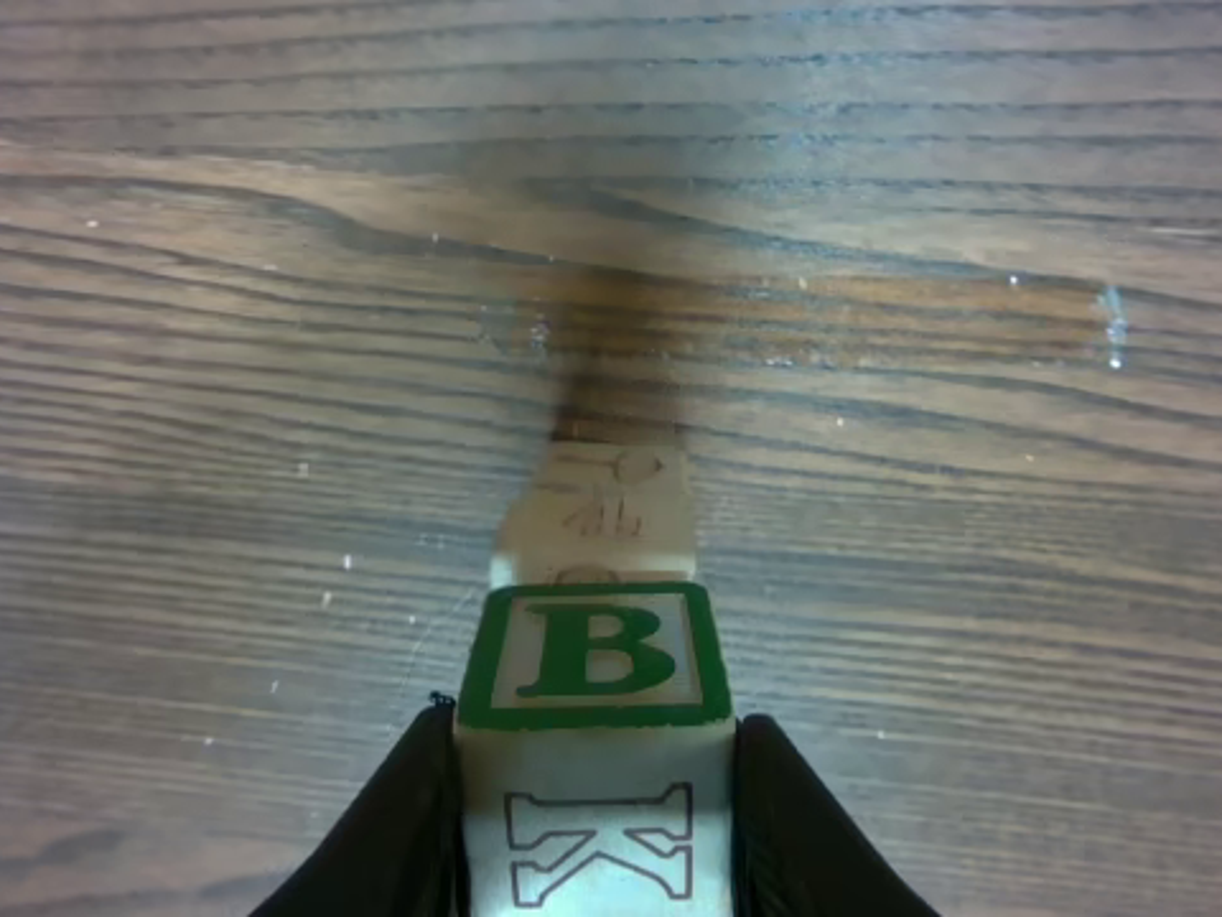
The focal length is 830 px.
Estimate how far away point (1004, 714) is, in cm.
19.1
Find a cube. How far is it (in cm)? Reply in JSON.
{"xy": [596, 722], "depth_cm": 8.4}
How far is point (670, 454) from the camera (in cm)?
17.3
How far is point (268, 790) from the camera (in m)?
0.205
